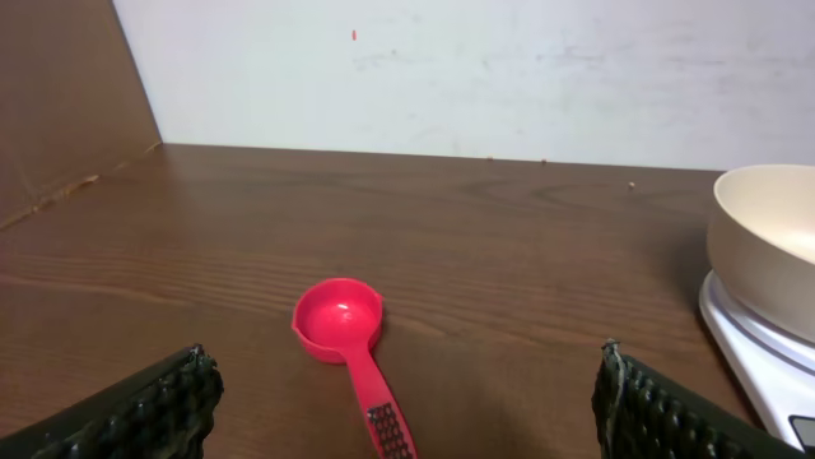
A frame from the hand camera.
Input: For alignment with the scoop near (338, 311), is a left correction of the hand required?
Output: Yep
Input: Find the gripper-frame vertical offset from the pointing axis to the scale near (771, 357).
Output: Down by 11.9 centimetres
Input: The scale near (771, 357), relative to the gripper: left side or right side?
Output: Right
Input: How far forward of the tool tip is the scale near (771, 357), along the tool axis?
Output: ~13.3 centimetres
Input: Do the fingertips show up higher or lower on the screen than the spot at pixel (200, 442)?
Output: Higher
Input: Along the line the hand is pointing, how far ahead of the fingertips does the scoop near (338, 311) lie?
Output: ~19.2 centimetres
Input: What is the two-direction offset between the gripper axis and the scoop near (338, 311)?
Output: Left by 5.7 centimetres and down by 12.8 centimetres
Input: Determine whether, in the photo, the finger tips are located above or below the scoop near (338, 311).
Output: Below
